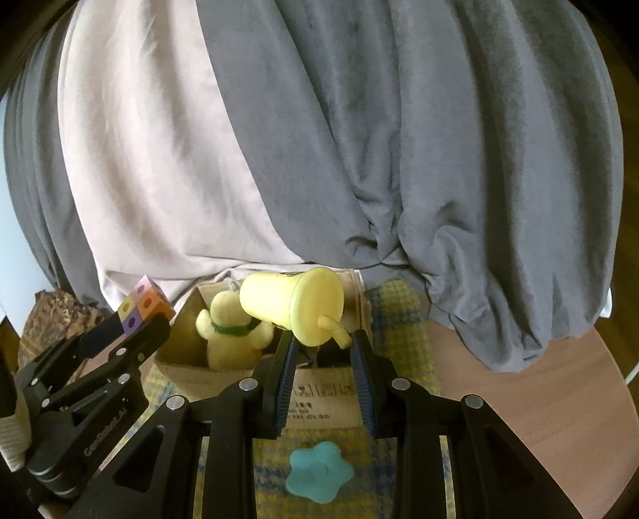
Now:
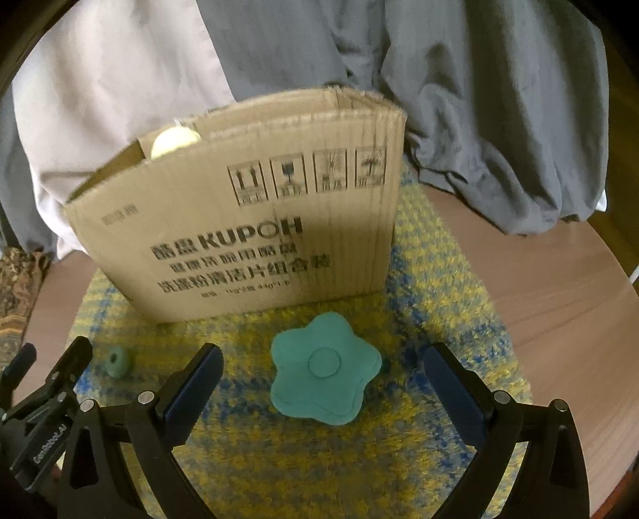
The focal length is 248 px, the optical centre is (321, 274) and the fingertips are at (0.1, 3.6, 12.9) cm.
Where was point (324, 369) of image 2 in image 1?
[318, 474]
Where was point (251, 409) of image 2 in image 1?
[273, 486]
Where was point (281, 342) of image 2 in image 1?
[296, 455]
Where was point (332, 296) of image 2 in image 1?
[333, 427]
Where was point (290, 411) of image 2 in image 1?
[295, 491]
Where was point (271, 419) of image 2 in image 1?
[284, 493]
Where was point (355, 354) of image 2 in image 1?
[337, 468]
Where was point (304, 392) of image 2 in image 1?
[304, 484]
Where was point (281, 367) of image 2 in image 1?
[294, 468]
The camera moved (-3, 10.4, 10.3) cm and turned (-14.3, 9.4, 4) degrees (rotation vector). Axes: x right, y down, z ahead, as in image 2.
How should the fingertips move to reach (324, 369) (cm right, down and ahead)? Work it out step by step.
In image 1: (318, 474)
Lens distortion: too large to triangulate
Depth ≈ 14.9 cm
Right of the camera ≈ 0.2 cm
Down from the camera ≈ 6.0 cm
Offset = (right, down, depth) - fingertips = (0.2, 6.0, 14.9) - (0.1, 3.6, 12.9) = (0.1, 2.4, 2.0) cm
Between the fingers? no
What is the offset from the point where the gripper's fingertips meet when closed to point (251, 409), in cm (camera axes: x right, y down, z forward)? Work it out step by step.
In image 1: (273, 486)
Lens distortion: too large to triangulate
Depth ≈ 15.5 cm
Right of the camera ≈ -5.1 cm
Down from the camera ≈ 9.8 cm
Offset = (right, down, depth) - fingertips = (-5.1, 9.8, 15.5) - (0.1, 3.6, 12.9) = (-5.2, 6.2, 2.6) cm
Between the fingers? no
